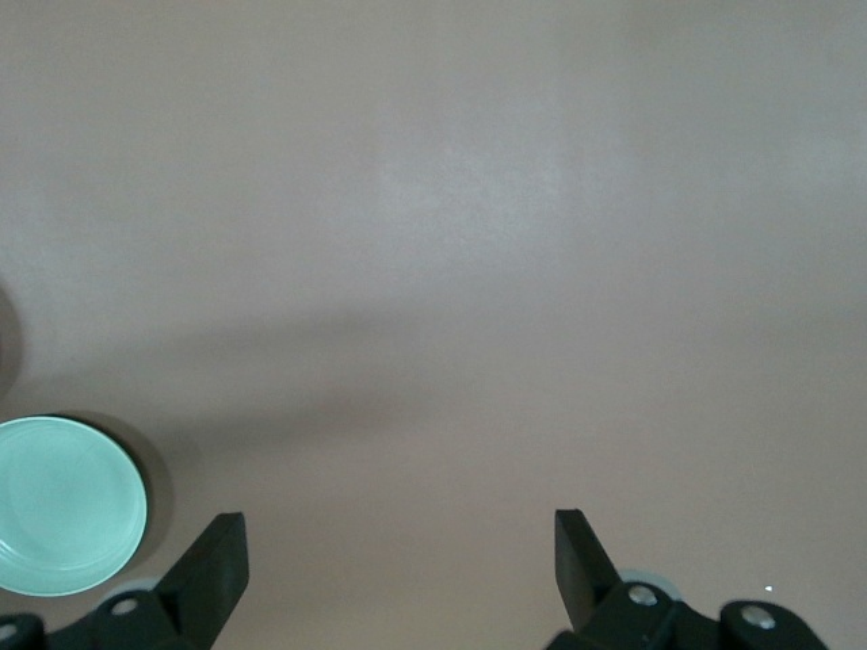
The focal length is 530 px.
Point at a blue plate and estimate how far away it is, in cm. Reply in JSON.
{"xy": [73, 500], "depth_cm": 55.9}
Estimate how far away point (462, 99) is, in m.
0.54
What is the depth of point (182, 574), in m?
0.12
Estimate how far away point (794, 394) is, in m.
0.62
